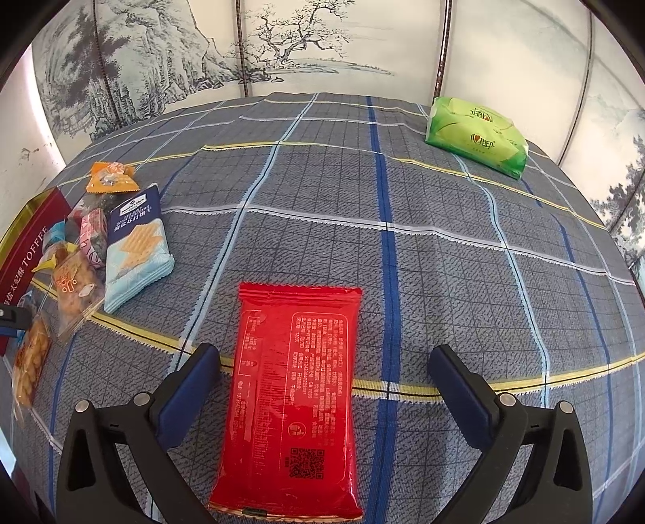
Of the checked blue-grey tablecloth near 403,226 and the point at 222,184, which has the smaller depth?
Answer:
the checked blue-grey tablecloth near 403,226
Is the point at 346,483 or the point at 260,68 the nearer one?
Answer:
the point at 346,483
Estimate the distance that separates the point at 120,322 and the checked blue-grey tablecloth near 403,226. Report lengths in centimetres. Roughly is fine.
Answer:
21 cm
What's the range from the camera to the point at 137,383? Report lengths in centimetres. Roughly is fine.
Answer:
10 cm
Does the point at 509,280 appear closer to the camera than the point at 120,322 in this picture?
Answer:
no
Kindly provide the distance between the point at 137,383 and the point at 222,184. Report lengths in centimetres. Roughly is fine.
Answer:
17 cm
